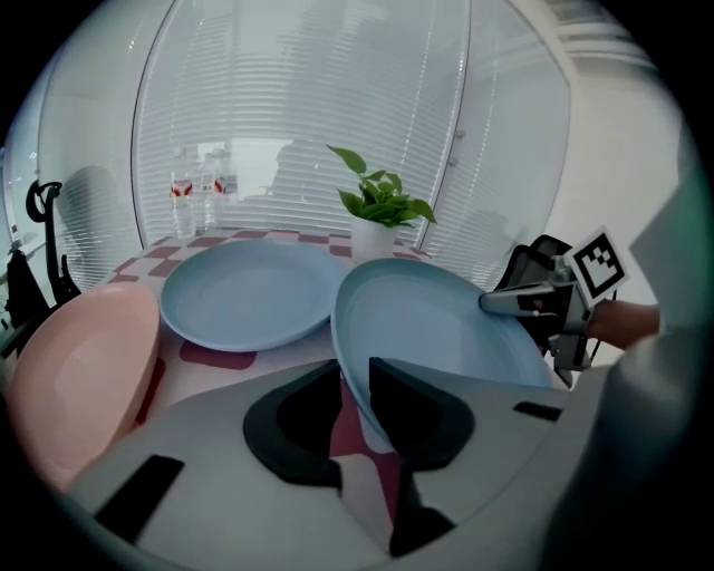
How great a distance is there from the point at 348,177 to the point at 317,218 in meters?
0.158

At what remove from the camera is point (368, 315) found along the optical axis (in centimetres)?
14.9

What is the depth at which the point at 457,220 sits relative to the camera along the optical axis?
62.5 centimetres

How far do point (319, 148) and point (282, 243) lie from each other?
1.073 ft

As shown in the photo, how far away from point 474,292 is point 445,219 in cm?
53.0

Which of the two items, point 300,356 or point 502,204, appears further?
point 502,204

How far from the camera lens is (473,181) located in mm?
540

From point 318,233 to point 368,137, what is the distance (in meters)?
0.335

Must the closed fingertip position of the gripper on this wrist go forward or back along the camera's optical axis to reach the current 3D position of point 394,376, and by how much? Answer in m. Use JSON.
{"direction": "back", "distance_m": 0.035}

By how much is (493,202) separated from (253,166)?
0.968 m

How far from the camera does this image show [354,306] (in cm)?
14.6

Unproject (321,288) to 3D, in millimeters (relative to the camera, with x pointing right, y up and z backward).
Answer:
(-48, -9, -242)

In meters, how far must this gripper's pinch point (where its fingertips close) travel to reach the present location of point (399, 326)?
0.058

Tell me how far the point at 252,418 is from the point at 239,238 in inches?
17.84

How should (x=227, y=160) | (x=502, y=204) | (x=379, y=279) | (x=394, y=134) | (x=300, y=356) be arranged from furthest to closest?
(x=502, y=204), (x=394, y=134), (x=227, y=160), (x=379, y=279), (x=300, y=356)

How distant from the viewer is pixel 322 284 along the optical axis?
247 millimetres

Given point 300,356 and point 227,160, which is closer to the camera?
point 300,356

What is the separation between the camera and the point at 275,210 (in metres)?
0.460

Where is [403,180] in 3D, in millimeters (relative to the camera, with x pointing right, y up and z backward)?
(162, 343, -502)

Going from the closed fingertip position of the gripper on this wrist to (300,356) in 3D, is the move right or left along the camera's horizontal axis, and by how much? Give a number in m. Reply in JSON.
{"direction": "left", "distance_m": 0.061}

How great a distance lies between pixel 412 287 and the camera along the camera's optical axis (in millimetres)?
190

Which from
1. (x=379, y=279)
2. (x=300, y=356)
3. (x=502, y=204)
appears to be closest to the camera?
(x=300, y=356)

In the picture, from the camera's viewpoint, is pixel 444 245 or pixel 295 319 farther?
pixel 444 245

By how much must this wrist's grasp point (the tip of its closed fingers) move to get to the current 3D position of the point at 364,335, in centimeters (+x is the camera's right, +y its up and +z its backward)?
(0.0, 0.9, -2.7)

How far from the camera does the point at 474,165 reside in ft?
1.652

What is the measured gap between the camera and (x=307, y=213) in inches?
19.30

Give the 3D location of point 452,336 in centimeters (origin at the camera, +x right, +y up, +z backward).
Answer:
(10.6, -5.9, -16.3)
